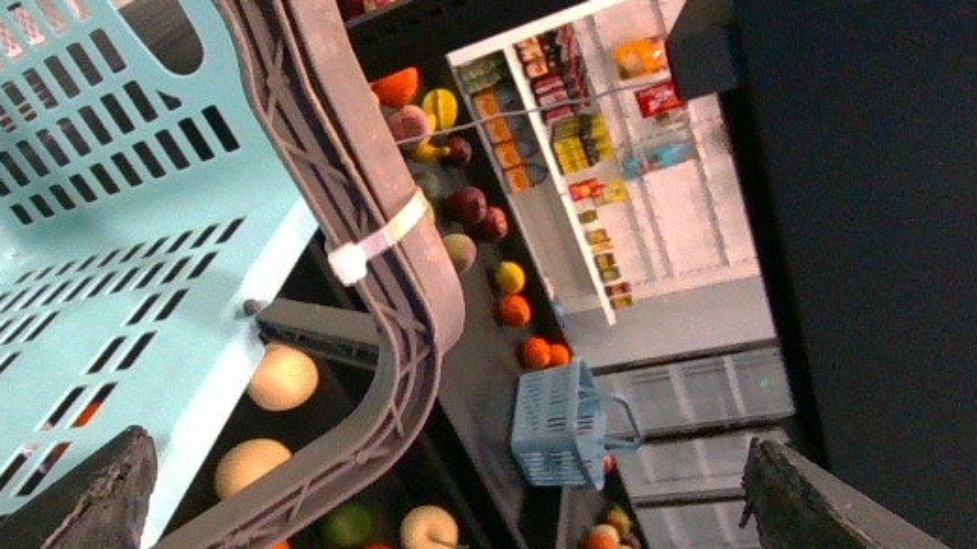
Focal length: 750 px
Say whether the arm needs to shift left or right to align with the grey handle at pixel <344, 162>.
left
Along the tool's pointing axis, how far past the tip is the teal basket at pixel <6, 180>? I need it in centimeters.
31.5
How far must I translate sideways so my jaws align with the teal basket at pixel <6, 180>? I need it in centimeters. Positive means left.
21.7
up/down in my cam frame to face the grey handle at pixel <344, 162>
up
